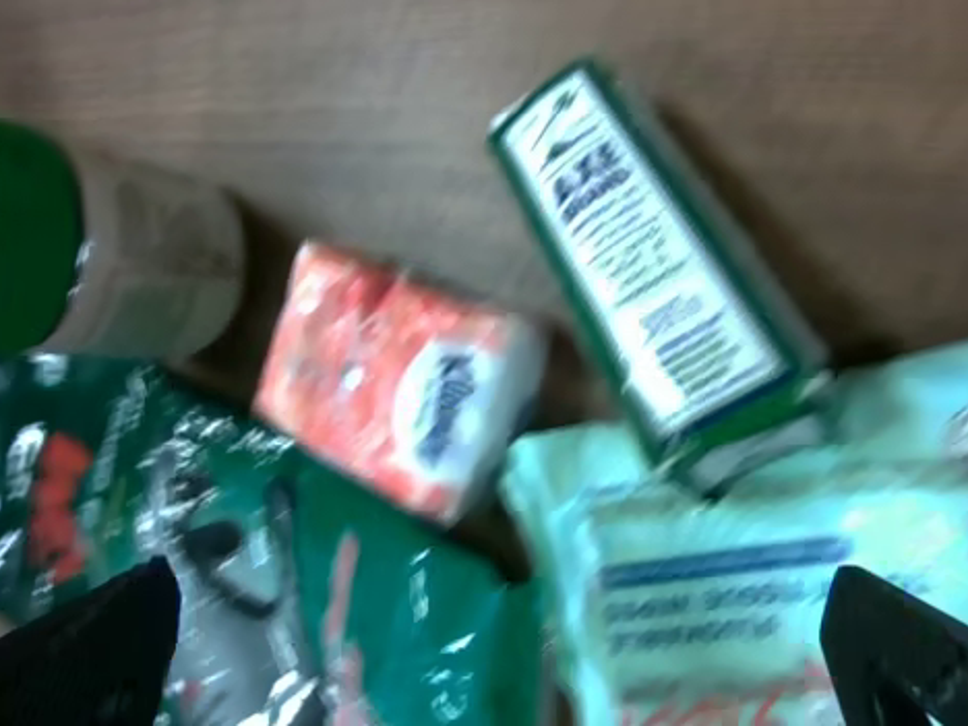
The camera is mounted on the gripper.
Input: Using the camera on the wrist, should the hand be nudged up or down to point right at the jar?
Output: up
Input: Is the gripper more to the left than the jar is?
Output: no
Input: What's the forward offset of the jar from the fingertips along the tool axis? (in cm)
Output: ~10.0 centimetres
